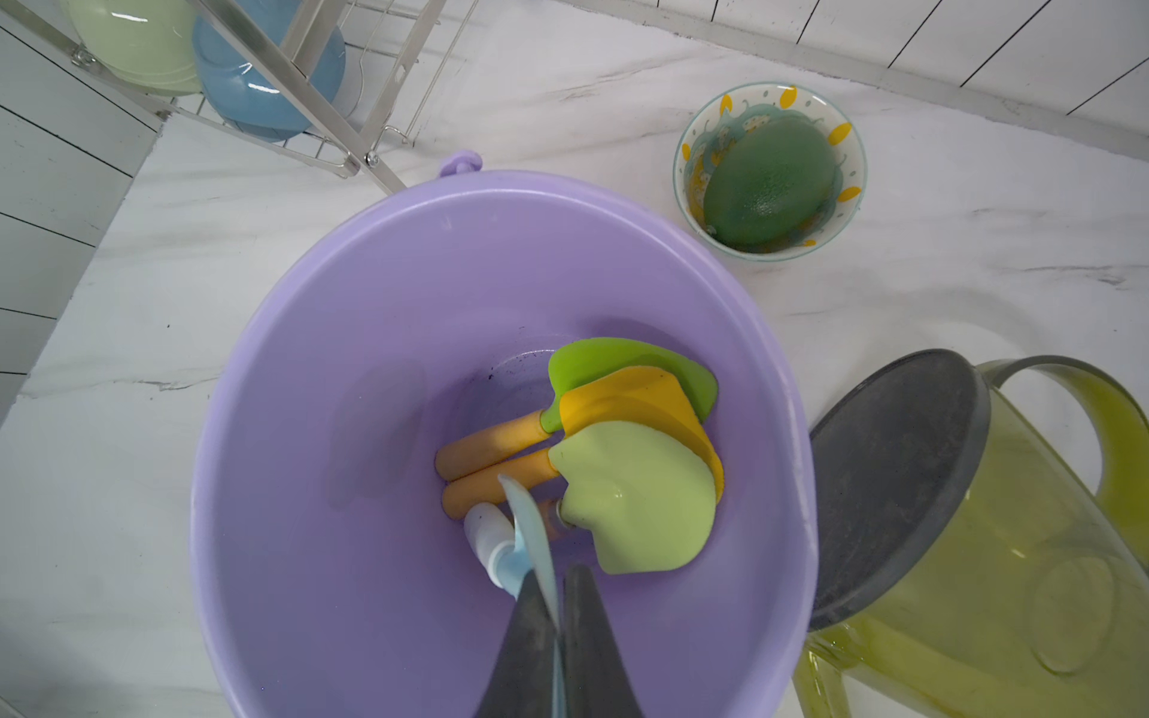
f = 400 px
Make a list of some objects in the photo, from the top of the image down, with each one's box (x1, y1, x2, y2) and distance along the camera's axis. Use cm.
1. blue bowl: [193, 0, 346, 141]; 29.2 cm
2. pale green bowl: [62, 0, 202, 96]; 30.1 cm
3. patterned bowl: [673, 82, 867, 261]; 28.1 cm
4. green avocado: [703, 117, 835, 251]; 25.3 cm
5. purple bucket: [192, 171, 817, 718]; 17.9 cm
6. green spatula: [435, 337, 718, 481]; 18.4 cm
7. yellow spatula: [443, 367, 724, 520]; 16.4 cm
8. light green spatula: [551, 421, 716, 574]; 16.3 cm

